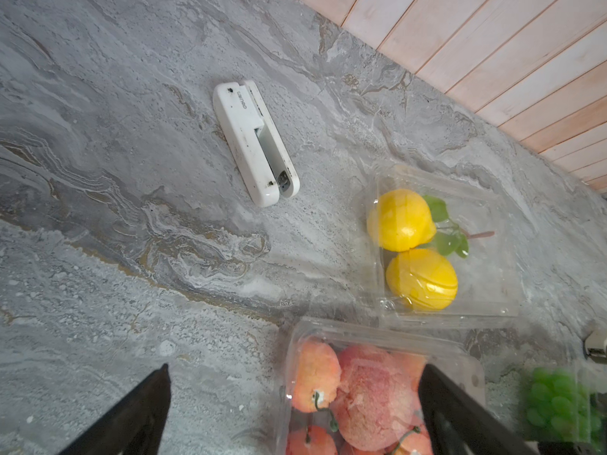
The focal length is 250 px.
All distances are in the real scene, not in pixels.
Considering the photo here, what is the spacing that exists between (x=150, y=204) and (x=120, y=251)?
39mm

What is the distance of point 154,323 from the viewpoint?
0.586 feet

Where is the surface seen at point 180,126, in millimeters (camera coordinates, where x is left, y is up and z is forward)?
(108, 82, 220)

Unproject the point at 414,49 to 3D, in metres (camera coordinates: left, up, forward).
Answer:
(-0.154, 0.232, 0.368)

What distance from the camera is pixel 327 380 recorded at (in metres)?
0.17

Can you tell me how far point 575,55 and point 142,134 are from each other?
552 millimetres

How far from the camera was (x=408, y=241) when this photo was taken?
0.24m

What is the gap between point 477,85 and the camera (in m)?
0.42

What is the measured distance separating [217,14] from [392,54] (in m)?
0.24

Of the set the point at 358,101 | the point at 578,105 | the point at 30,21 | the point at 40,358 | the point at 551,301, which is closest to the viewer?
the point at 40,358

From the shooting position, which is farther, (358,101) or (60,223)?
(358,101)

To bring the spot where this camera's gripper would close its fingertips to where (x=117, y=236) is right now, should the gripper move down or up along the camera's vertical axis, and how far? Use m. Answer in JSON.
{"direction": "up", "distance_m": 0.046}

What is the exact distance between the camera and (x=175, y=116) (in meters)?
0.22

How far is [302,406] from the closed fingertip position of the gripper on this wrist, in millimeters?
83

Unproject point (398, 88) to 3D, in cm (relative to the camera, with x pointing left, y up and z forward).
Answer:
(-13.4, 18.4, 37.0)

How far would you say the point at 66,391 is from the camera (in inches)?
5.93

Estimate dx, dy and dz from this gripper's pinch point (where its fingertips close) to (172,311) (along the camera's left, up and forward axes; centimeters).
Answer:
(9.4, -0.6, 9.1)

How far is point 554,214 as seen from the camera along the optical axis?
479 millimetres

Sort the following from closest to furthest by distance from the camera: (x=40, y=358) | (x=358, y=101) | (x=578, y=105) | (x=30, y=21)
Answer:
(x=40, y=358)
(x=30, y=21)
(x=358, y=101)
(x=578, y=105)

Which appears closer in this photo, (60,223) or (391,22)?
(60,223)

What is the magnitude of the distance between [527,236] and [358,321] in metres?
0.36

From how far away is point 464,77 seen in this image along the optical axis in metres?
0.40

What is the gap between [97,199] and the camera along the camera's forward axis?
0.18 metres

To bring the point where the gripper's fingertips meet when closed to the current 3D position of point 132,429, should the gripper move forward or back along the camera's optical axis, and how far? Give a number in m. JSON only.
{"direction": "back", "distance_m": 0.025}

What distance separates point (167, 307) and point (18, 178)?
0.419ft

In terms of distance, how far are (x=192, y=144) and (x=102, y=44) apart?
103 mm

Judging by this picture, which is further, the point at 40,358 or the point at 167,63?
the point at 167,63
